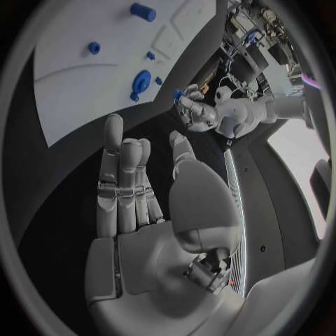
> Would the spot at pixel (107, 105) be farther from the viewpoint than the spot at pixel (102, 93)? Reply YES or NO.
YES.
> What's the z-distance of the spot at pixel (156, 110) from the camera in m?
Roughly 0.528 m.
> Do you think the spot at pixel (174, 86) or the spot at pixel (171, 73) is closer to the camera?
The spot at pixel (171, 73).
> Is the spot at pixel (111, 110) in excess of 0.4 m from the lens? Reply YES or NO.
NO.
